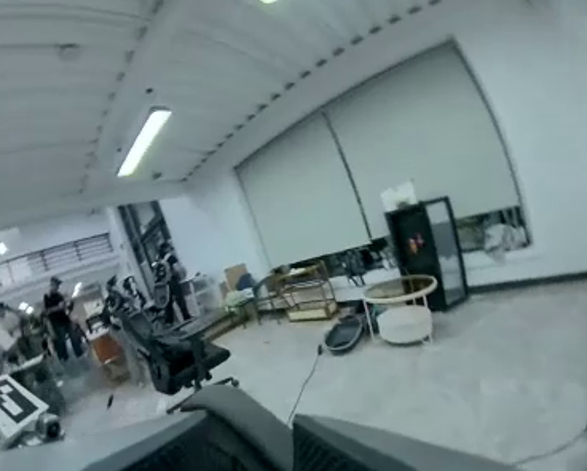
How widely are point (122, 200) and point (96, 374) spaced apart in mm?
2730

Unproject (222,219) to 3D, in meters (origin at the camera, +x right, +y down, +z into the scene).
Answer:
(-1.208, -0.303, 4.102)

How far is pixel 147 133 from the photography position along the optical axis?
80.86 inches

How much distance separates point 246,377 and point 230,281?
242.8cm

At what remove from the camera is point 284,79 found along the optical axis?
277.9cm

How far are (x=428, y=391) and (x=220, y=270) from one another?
3.879 metres

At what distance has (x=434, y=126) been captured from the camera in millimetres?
2431

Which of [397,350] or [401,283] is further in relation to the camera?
[401,283]

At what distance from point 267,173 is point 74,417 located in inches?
161.21

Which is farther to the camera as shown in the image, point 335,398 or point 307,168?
point 307,168

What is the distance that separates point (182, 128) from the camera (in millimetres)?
2842

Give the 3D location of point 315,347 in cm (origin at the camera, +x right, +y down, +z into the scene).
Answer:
(23.1, 104.6, 213.5)

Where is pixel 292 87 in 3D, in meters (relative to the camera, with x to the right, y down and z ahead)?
(0.036, -1.875, 2.992)

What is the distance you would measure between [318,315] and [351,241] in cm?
102.2

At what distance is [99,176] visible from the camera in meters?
2.685

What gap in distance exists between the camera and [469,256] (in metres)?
2.254

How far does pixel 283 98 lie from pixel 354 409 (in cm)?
338.9

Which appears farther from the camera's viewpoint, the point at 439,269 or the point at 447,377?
the point at 439,269

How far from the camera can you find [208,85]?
2353mm

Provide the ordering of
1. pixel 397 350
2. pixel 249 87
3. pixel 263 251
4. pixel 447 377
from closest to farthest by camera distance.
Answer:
pixel 447 377, pixel 397 350, pixel 249 87, pixel 263 251

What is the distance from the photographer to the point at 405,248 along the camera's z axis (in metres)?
2.341

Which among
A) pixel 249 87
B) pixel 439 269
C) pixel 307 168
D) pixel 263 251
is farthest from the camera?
pixel 263 251

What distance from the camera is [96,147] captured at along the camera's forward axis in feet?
7.131
